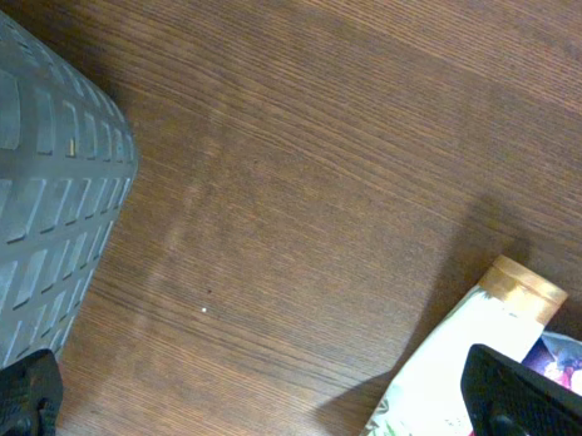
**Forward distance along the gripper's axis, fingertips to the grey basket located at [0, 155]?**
5.0 centimetres

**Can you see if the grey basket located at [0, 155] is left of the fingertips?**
yes

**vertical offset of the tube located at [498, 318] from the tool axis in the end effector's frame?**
down by 10.1 centimetres

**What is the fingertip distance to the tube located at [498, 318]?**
23.5 centimetres

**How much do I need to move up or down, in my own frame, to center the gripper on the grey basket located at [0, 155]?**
up by 3.7 centimetres

